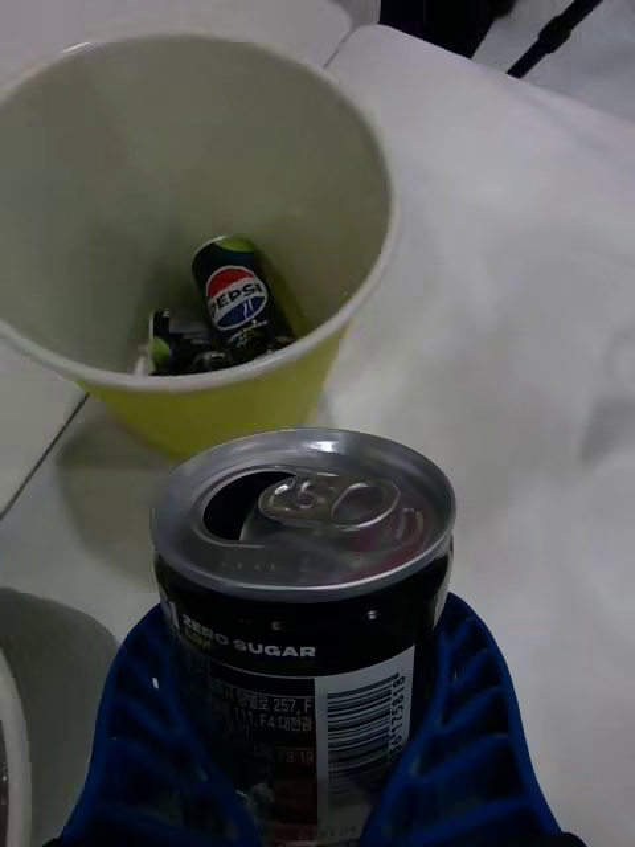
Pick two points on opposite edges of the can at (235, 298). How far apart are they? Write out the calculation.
Actual size ≈ 4.5 cm
Edge pixels: (209, 310), (267, 284)
Size in the image = √((267 − 209)² + (310 − 284)²) = 64 px
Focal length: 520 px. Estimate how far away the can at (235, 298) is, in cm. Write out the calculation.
Depth = focal length × actual size / size in the image = 520 × 4.5 / 64 = 36.6 cm
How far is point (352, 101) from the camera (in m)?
0.263
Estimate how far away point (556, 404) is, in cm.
46.3
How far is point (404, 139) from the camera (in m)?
0.557
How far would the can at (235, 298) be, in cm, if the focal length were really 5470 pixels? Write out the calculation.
Depth = focal length × actual size / size in the image = 5470 × 4.5 / 64 = 384.6 cm
